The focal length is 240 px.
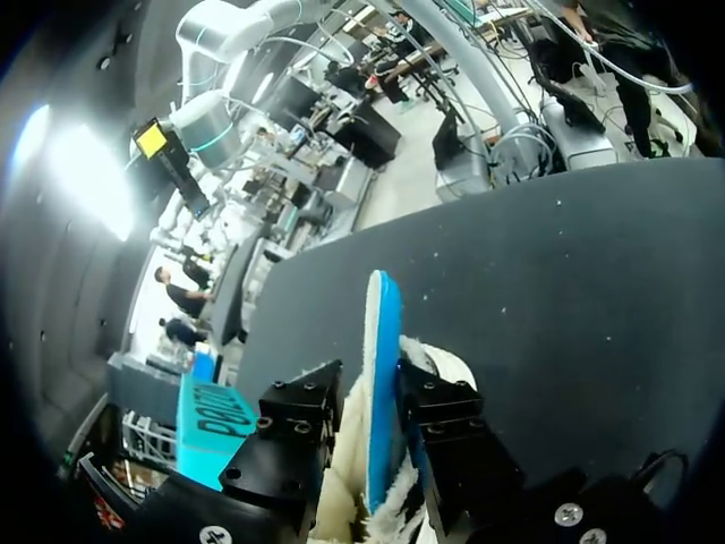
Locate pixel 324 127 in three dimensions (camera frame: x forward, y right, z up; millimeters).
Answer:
(1839, -404, 1369)

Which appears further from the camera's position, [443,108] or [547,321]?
[443,108]

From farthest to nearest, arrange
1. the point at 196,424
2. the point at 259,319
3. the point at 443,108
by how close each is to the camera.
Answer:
1. the point at 443,108
2. the point at 259,319
3. the point at 196,424

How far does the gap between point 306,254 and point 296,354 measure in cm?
21.2

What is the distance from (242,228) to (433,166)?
3.201 m

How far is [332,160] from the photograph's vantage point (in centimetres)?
198.5

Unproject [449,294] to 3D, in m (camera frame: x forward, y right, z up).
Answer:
(0.195, 0.068, -0.013)

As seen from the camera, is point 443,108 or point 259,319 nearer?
point 259,319

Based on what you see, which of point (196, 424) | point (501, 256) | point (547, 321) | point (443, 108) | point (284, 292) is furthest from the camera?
point (443, 108)

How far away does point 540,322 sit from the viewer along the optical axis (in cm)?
12.9

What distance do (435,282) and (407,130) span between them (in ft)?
7.515

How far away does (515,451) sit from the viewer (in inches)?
3.96

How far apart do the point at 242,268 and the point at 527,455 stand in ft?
4.349

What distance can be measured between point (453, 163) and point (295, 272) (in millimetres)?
798

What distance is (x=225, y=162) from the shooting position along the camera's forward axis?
39.1 centimetres

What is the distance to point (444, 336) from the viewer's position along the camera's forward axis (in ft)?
0.598

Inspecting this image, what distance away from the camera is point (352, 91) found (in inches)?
99.67

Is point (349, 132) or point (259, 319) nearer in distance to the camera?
point (259, 319)

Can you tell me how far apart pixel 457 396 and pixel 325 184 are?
76.76 inches

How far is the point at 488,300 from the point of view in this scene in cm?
16.6

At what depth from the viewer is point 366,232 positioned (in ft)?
1.104

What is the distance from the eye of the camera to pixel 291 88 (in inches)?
56.51

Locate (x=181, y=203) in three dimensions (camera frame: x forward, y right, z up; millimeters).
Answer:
(991, -1051, 421)
